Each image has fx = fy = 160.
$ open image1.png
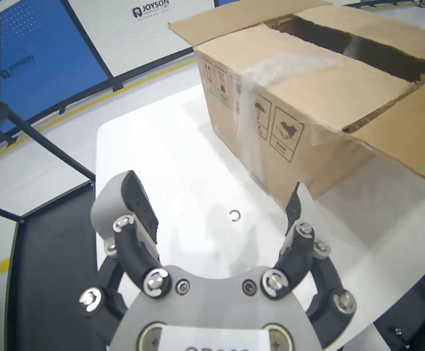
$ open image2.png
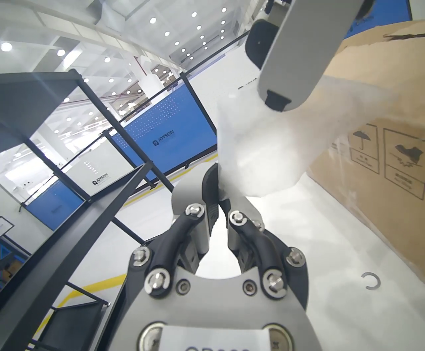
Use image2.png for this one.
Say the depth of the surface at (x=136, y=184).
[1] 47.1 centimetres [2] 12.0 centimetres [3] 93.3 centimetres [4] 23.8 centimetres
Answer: 1
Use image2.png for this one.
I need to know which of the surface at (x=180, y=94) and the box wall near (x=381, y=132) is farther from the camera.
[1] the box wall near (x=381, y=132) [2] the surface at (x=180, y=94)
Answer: 2
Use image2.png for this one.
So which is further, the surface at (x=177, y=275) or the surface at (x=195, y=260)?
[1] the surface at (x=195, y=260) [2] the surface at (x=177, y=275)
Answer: 1
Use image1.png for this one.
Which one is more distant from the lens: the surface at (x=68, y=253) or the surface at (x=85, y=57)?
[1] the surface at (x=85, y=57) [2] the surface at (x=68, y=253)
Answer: 1
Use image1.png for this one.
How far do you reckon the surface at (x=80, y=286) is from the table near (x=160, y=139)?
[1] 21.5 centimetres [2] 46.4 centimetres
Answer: 2
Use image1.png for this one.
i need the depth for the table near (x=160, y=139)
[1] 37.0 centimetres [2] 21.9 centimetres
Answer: 1
